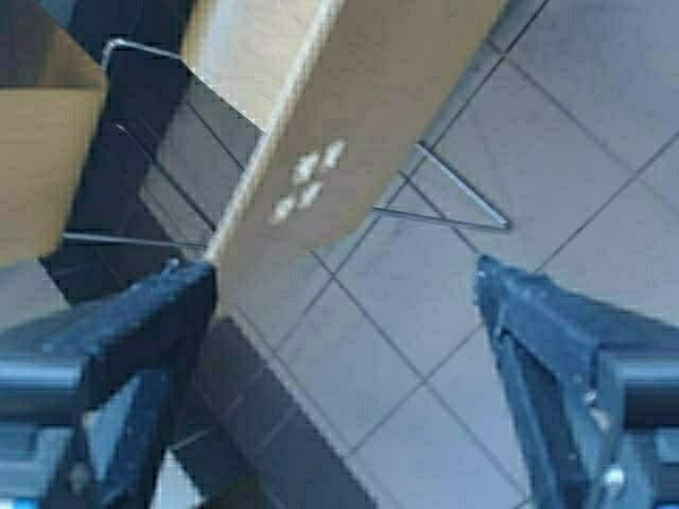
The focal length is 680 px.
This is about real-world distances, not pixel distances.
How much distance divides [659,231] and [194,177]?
1.03 meters

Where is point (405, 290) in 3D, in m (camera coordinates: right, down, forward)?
(0.070, 0.108, 1.353)

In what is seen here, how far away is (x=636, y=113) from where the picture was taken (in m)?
1.06

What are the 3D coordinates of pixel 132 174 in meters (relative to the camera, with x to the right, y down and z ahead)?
(-0.609, -0.158, 1.732)

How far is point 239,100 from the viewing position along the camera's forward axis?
2.976 feet

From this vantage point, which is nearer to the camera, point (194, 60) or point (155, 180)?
point (194, 60)

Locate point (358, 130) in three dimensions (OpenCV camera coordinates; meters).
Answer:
(-0.009, -0.077, 0.500)

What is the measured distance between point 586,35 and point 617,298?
435 mm

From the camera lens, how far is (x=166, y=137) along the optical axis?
1628 millimetres

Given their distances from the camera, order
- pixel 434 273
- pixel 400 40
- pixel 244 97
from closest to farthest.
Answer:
pixel 400 40
pixel 244 97
pixel 434 273

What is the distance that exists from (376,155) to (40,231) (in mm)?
766

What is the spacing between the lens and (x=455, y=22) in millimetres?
493

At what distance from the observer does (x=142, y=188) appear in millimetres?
1720

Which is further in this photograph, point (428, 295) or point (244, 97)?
point (428, 295)

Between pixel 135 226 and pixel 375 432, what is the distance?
2.697 feet

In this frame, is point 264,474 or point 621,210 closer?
point 621,210

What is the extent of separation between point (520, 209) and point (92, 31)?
993 millimetres

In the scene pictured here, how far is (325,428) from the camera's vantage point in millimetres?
1557

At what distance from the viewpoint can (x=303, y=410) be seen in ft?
5.19

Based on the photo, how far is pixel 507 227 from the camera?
3.958ft

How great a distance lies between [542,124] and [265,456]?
1074mm

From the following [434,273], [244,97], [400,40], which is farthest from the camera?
[434,273]

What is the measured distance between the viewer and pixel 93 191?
1.83 m
